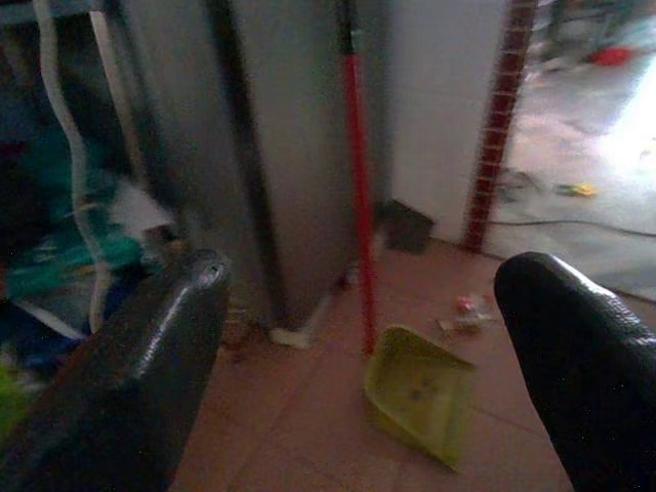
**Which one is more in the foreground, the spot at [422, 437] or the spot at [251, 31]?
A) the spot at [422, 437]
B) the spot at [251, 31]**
B) the spot at [251, 31]

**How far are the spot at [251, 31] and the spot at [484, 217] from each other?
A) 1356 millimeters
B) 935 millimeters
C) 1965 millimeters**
B) 935 millimeters

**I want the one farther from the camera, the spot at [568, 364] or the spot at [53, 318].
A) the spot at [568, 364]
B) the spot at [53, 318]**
B) the spot at [53, 318]

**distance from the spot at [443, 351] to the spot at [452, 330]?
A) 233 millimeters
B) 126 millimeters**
B) 126 millimeters

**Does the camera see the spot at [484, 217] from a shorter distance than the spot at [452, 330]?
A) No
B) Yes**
A) No

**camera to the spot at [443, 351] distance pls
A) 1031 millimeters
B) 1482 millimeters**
A) 1031 millimeters

